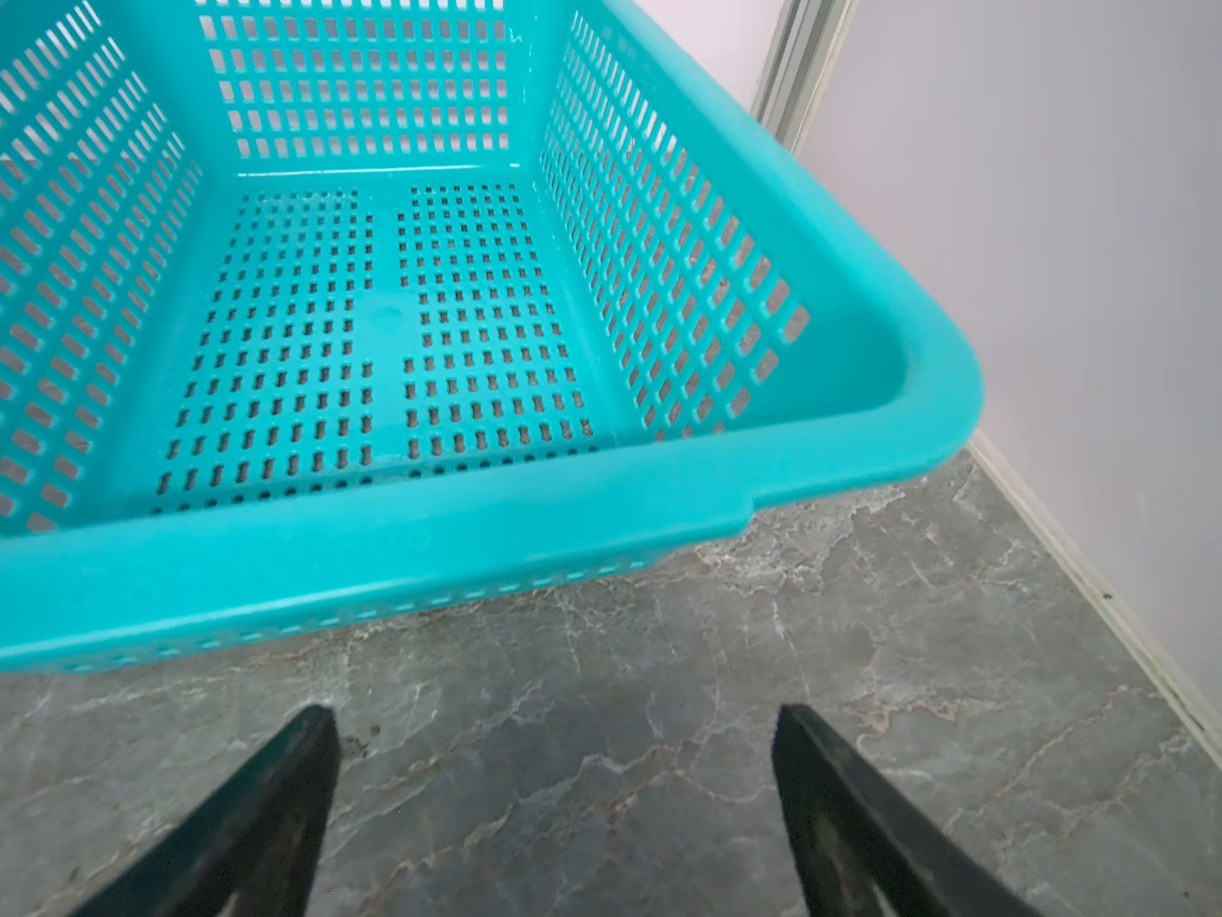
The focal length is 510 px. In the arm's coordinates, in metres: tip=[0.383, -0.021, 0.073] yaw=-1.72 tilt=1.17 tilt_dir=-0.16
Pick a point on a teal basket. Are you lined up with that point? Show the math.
Teal basket: pixel (319, 313)
Spot straight below the gripper: (541, 793)
Offset right in the image ≈ -0.110 m
Offset up in the image ≈ 0.187 m
Image right, in the arm's axes = (cos(yaw), sin(yaw)) = (cos(-1.72), sin(-1.72)) = (-0.149, -0.989)
Image up, in the arm's axes = (-sin(yaw), cos(yaw)) = (0.989, -0.149)
Move = offset right × image right + offset up × image up = -0.110 × (-0.149, -0.989) + 0.187 × (0.989, -0.149) = (0.201, 0.081) m
New position = tip + move = (0.383, -0.021) + (0.201, 0.081) = (0.584, 0.060) m
Length of the move = √(0.201² + 0.081²) = 0.217 m
Lined up (within 0.02 m)? 0.217 ≥ 0.02, so no
